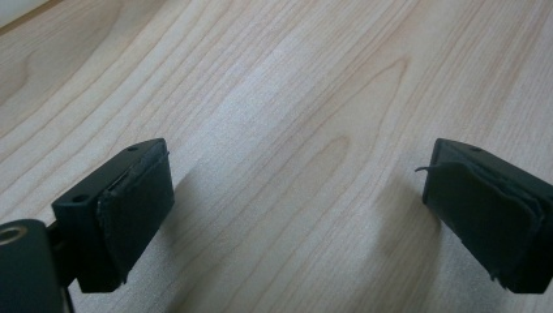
How far is the spot at pixel column 189, row 111 located from the spot at pixel column 397, row 95 (millimetres)? Format: JSON
=> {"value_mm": 84}
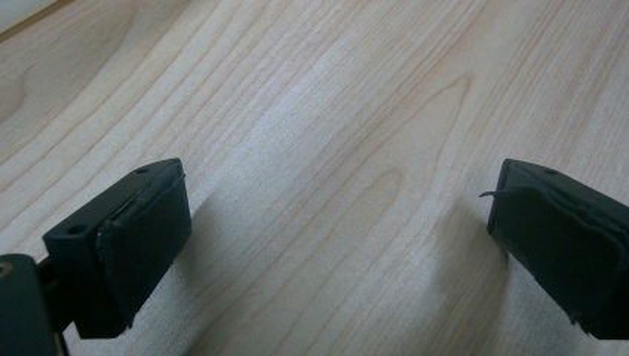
How far is the spot at pixel column 399, row 46 located from the spot at pixel column 429, row 54 (millimetres)? Format: JSON
=> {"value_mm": 12}
